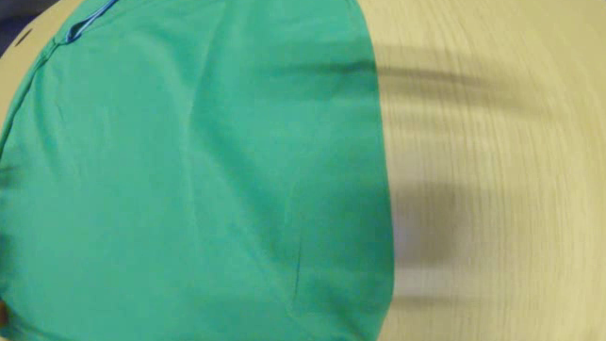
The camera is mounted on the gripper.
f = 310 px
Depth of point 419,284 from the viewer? 111 mm
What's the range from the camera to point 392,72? 142 mm
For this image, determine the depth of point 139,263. 134 mm
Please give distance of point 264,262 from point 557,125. 172 mm
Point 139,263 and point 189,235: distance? 36 mm
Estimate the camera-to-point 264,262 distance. 124 mm
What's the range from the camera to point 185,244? 132 mm
